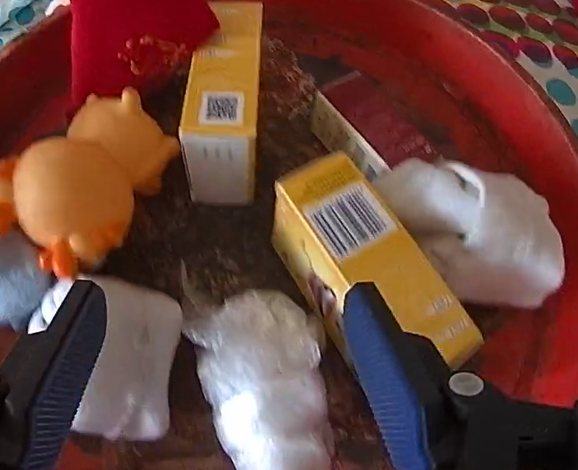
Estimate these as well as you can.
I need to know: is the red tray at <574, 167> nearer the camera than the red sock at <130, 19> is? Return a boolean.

False

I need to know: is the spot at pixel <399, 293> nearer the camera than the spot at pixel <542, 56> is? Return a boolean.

True

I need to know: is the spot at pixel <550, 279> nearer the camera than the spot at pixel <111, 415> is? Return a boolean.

False

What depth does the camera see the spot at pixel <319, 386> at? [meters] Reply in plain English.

About 0.160m from the camera.

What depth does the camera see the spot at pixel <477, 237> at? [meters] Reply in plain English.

Depth: 0.167m.

